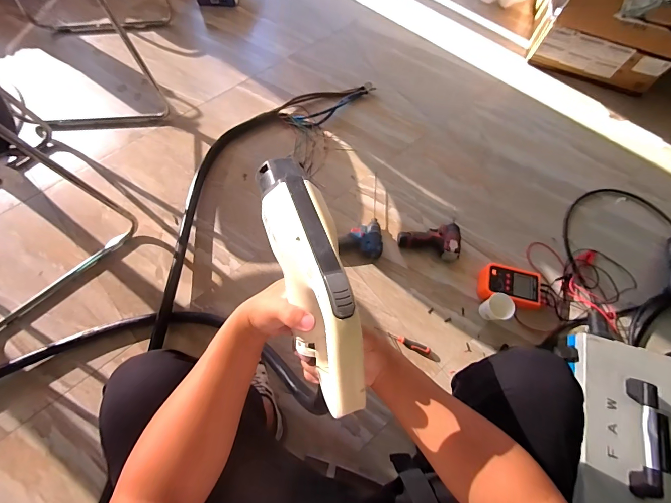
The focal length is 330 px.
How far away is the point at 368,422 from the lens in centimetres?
89.6

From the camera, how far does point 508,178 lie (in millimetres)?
1223

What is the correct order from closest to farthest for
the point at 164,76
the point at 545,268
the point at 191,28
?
the point at 545,268 < the point at 164,76 < the point at 191,28

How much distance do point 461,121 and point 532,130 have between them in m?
0.263

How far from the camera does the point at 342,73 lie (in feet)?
4.380

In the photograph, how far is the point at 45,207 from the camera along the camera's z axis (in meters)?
1.088

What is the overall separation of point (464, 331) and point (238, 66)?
1554 mm

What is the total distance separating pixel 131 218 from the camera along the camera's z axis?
104.4cm

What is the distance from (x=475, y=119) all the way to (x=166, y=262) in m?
1.264

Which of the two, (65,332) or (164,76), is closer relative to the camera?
(65,332)

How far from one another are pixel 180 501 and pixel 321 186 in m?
0.991

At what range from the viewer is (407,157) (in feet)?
3.997

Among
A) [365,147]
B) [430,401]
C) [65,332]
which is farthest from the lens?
[365,147]

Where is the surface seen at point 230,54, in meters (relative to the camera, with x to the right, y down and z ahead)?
(-0.503, -0.940, 1.573)

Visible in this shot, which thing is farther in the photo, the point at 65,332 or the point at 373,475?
the point at 65,332

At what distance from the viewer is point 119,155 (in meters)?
1.170

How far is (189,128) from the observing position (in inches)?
47.34

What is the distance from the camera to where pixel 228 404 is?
38.7 cm

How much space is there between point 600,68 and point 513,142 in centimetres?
51.2

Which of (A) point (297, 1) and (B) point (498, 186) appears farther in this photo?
(A) point (297, 1)

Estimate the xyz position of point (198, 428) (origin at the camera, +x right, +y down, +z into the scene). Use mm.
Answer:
(-150, 194, 361)

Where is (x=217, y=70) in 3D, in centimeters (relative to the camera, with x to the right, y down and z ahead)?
(-47.9, -73.6, 133.7)

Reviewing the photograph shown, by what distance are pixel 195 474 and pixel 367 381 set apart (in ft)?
0.698
